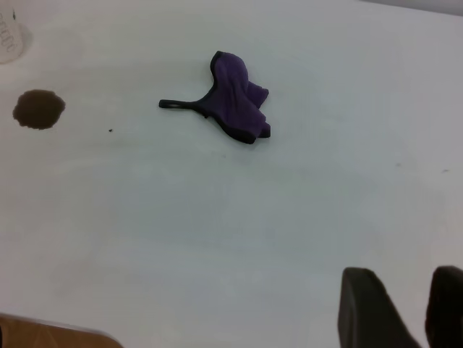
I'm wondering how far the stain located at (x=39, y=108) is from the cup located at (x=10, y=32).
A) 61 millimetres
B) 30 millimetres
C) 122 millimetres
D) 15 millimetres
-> C
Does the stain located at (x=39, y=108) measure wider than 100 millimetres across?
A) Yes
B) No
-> B
